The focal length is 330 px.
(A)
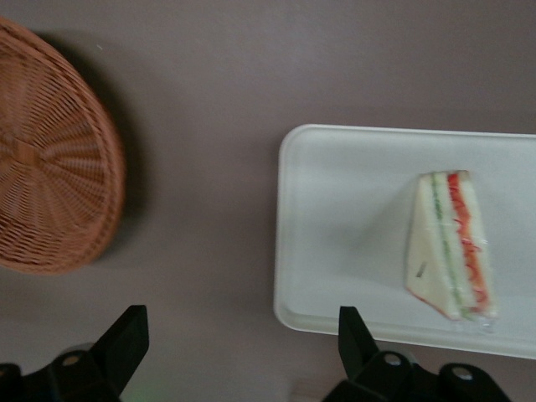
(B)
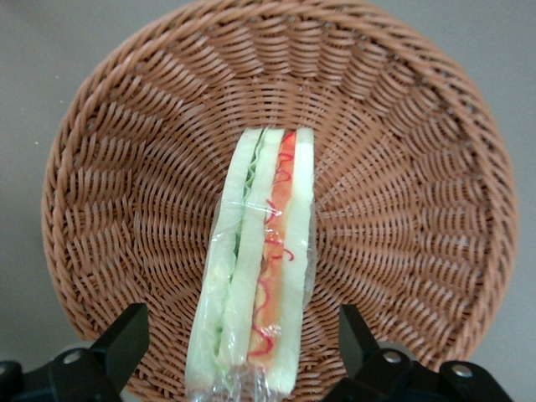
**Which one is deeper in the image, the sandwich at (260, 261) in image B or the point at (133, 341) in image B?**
The sandwich at (260, 261) in image B.

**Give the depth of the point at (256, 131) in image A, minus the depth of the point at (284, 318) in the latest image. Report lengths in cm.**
20.8 centimetres.

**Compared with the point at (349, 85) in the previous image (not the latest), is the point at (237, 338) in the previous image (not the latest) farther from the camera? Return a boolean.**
True

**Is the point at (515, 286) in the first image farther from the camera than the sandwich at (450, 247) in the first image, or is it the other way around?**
The point at (515, 286) in the first image.

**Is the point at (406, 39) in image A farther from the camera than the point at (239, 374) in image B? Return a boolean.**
True

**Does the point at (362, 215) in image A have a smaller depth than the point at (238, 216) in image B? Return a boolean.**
False

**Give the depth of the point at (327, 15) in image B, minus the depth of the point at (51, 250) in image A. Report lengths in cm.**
-24.7 centimetres.

